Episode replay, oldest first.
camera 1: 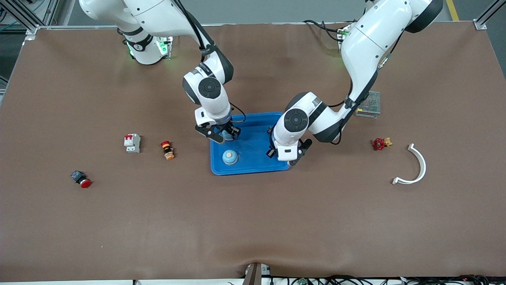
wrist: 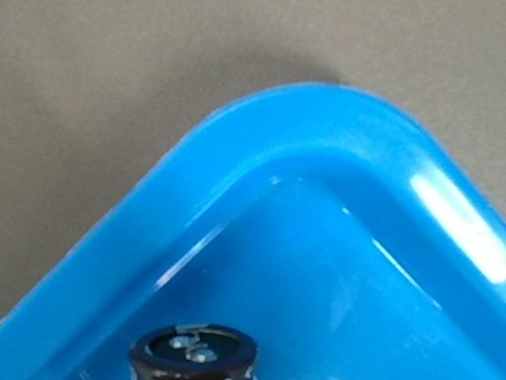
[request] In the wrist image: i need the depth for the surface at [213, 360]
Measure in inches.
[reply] About 5.2 inches from the camera.
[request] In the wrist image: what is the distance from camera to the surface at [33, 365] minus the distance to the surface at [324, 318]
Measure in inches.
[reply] Just about -1.3 inches.
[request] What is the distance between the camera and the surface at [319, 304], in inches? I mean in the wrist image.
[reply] Roughly 6.5 inches.
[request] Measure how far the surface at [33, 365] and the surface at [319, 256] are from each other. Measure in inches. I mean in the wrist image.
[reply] Somewhere around 3.1 inches.
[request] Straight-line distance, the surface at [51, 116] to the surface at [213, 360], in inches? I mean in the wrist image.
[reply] Just about 3.0 inches.
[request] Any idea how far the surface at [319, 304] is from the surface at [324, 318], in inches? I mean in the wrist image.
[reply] I'd say 0.2 inches.
